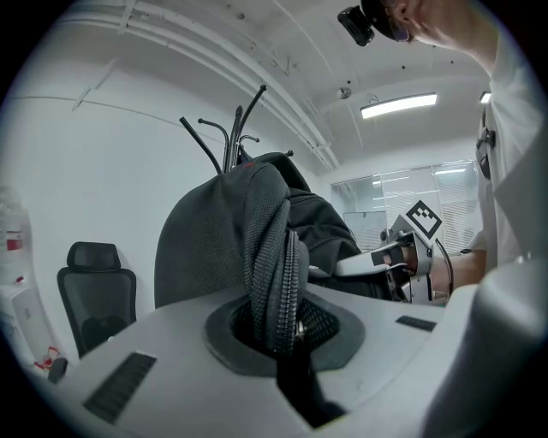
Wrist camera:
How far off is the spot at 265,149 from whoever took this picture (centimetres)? 166.9 cm
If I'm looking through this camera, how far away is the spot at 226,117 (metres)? 1.215 m
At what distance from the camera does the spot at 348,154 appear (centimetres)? 251.0 cm
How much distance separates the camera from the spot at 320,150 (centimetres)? 211.5 cm
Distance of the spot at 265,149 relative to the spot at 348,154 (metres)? 2.011 m
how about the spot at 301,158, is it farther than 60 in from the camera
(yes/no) yes
